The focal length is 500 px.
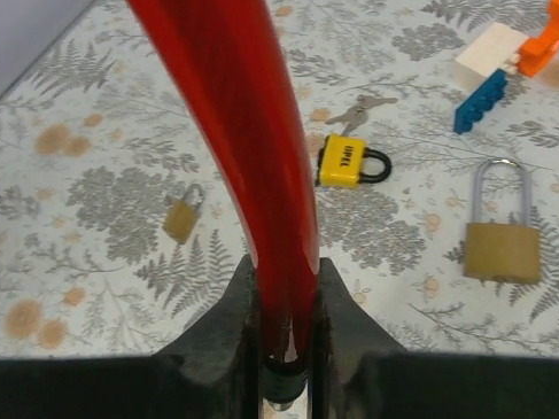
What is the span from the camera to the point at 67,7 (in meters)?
0.76

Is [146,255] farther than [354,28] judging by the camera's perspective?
No

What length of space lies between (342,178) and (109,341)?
0.846 feet

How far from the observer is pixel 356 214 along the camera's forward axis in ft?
1.49

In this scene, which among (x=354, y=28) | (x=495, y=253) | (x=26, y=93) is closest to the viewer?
(x=495, y=253)

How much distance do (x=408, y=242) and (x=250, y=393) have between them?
362 mm

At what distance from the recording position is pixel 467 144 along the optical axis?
461 mm

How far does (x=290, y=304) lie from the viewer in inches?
3.98

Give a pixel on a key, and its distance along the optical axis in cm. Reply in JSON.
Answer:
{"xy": [358, 111], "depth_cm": 50.8}

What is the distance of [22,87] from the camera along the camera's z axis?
655mm

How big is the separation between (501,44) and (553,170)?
0.436ft

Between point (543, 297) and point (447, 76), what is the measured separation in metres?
0.24

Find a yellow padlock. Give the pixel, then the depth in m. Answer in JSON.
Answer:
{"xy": [351, 161], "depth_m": 0.452}

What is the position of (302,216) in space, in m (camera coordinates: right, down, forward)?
(0.004, 0.001, 0.082)

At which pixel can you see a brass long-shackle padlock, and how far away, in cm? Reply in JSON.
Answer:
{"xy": [501, 247], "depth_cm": 39.5}

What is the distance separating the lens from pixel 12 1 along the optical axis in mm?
698

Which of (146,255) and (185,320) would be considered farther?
(146,255)

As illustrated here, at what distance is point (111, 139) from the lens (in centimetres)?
57.2

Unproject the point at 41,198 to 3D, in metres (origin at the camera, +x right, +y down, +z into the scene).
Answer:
(-0.263, -0.013, 0.555)

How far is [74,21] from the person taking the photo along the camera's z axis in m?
0.72

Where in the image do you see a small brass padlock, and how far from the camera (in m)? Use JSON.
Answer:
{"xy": [183, 219], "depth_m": 0.471}
